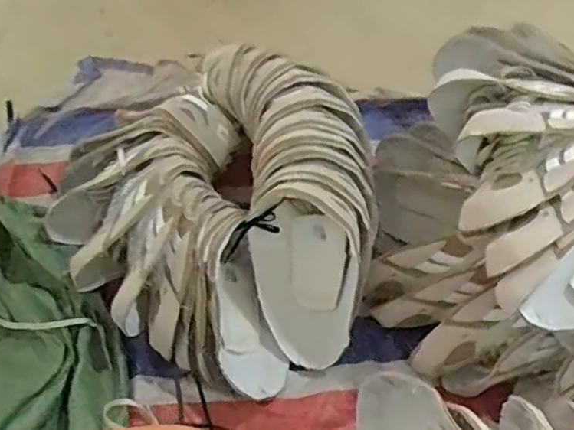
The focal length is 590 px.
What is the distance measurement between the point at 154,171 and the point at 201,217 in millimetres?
121

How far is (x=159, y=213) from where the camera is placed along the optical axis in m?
0.812

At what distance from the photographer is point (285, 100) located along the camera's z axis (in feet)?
2.867

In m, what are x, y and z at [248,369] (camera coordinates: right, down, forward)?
(-0.051, 0.207, 0.792)

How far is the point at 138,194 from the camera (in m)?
0.853

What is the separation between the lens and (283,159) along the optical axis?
31.98 inches

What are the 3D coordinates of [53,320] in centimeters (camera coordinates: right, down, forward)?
(-31.7, 14.3, 80.6)

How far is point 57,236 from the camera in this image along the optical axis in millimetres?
863

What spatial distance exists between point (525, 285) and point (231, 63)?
1.804ft

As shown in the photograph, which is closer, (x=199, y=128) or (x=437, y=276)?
(x=437, y=276)

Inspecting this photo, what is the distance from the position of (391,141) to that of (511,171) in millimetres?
274

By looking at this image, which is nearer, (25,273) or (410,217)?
(25,273)

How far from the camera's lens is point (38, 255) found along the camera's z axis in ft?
2.769

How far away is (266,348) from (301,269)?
118 millimetres

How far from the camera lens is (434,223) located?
37.62 inches

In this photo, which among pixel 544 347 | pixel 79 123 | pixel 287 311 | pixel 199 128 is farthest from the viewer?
pixel 79 123

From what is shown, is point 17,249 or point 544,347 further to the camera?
point 17,249

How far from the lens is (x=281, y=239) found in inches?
32.25

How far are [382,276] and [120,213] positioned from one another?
378 mm

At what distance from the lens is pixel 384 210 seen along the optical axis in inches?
38.32

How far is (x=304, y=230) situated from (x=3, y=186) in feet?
1.845

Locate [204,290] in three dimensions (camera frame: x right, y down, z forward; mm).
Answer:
(-107, 98, 768)

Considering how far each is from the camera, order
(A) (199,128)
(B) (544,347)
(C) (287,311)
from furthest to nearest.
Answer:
(A) (199,128), (C) (287,311), (B) (544,347)
